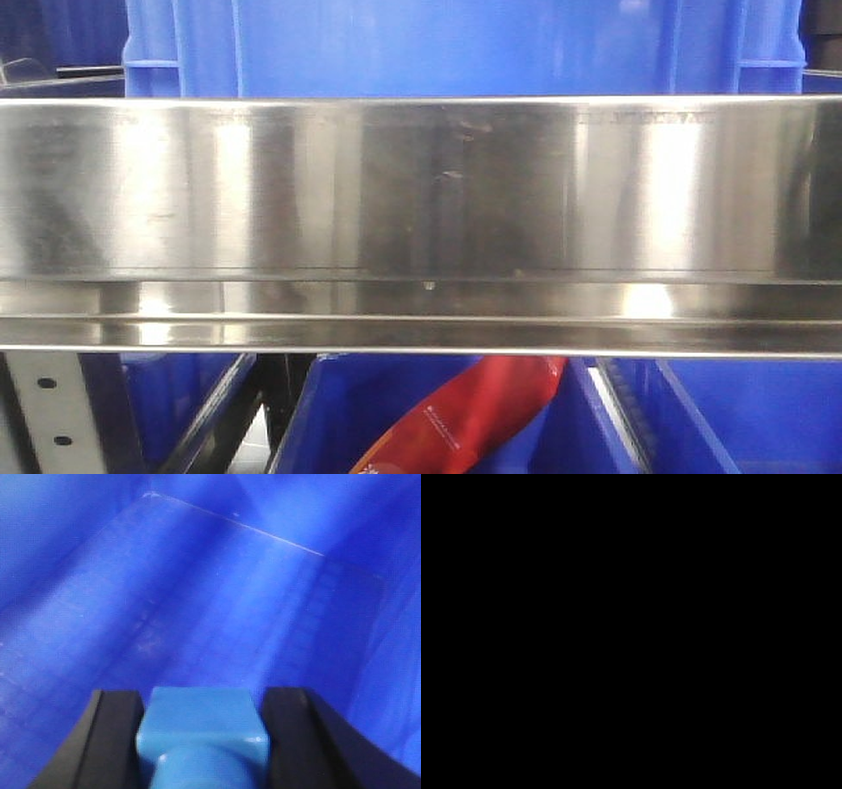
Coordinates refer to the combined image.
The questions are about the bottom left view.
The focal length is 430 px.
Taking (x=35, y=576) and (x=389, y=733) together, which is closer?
(x=389, y=733)

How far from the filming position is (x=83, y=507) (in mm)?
395

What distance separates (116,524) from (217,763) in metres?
0.397

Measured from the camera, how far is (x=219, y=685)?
0.350 meters

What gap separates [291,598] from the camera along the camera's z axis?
16.61 inches

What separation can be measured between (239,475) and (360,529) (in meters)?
0.132

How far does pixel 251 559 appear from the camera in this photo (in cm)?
44.6

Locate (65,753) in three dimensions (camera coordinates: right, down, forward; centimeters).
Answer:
(-2.9, 2.4, 8.8)

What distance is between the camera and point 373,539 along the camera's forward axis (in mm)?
423

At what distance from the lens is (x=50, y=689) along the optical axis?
338 mm

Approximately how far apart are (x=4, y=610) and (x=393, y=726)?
1.001 feet

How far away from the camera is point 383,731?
256 millimetres

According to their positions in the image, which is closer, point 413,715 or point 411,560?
point 413,715

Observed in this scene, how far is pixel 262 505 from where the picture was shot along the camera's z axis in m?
0.448

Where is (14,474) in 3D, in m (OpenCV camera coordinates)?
(-0.141, -0.113, 0.304)

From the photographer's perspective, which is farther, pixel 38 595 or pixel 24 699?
pixel 38 595

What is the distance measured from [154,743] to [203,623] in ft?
0.985

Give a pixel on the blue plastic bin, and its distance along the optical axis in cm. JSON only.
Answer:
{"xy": [183, 584], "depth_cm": 42.0}
